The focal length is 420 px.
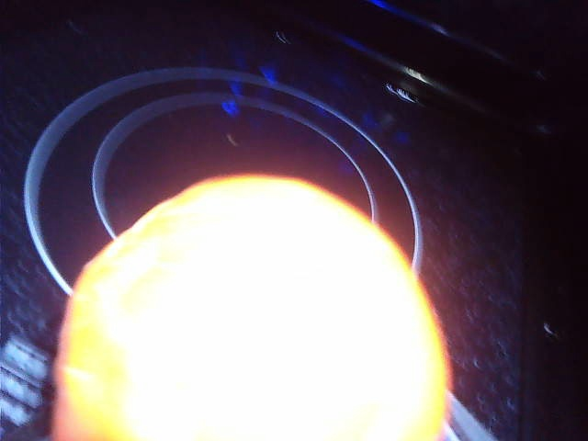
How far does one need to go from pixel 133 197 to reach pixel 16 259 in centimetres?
4.1

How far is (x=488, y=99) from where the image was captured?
27.6cm

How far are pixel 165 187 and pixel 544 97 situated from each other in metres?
0.242

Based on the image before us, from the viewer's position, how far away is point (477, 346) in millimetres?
151

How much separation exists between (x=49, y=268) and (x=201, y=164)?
67 millimetres

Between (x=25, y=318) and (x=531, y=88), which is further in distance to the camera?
(x=531, y=88)

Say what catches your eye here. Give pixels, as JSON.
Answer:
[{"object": "orange", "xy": [253, 316]}]

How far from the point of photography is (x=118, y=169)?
0.516 feet

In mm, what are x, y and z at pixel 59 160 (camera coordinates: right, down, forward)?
(-87, -21, 152)

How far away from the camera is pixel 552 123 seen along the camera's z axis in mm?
265

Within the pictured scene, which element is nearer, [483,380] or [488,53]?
[483,380]

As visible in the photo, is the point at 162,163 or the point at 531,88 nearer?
the point at 162,163

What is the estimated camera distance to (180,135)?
178mm

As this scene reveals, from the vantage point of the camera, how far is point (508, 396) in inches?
5.55

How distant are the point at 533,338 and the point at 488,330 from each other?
19mm

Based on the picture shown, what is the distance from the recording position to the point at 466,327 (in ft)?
0.509

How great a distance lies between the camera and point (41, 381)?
0.108 m

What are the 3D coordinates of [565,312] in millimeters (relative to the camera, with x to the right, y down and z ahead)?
(109, 38, 172)
